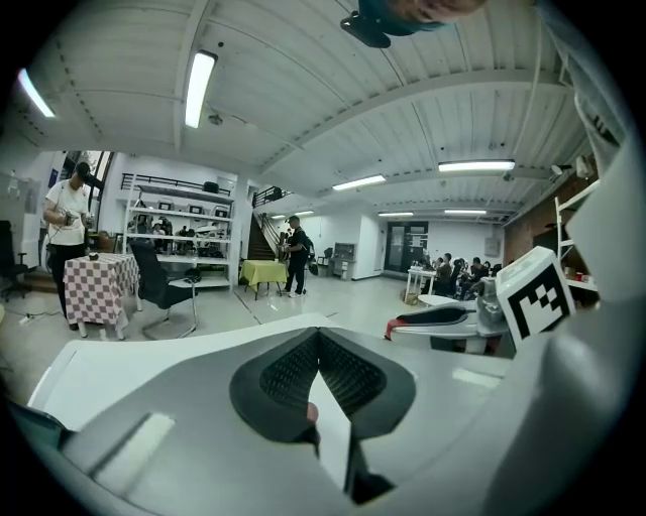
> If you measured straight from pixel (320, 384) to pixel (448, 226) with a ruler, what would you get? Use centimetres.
Somewhere around 676.1 centimetres.
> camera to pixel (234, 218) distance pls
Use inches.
Looks like 118.6 inches.
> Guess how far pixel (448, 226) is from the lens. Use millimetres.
About 4716 millimetres.
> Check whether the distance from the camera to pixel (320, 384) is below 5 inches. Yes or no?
No
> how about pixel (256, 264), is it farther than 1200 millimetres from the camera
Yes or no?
Yes
